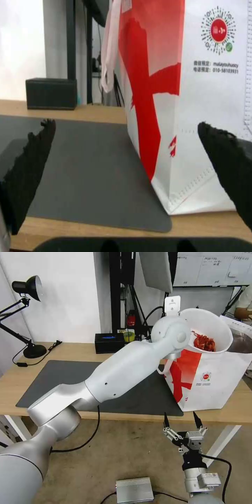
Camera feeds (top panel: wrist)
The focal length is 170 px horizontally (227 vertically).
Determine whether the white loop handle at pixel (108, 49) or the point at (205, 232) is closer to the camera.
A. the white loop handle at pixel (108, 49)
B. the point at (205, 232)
B
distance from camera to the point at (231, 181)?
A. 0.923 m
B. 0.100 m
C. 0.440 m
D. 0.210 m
B
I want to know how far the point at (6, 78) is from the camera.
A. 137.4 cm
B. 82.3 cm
B
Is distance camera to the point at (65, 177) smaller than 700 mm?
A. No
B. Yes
B
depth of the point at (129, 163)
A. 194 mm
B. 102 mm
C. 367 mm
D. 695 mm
C
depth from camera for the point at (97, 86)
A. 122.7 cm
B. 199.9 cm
B
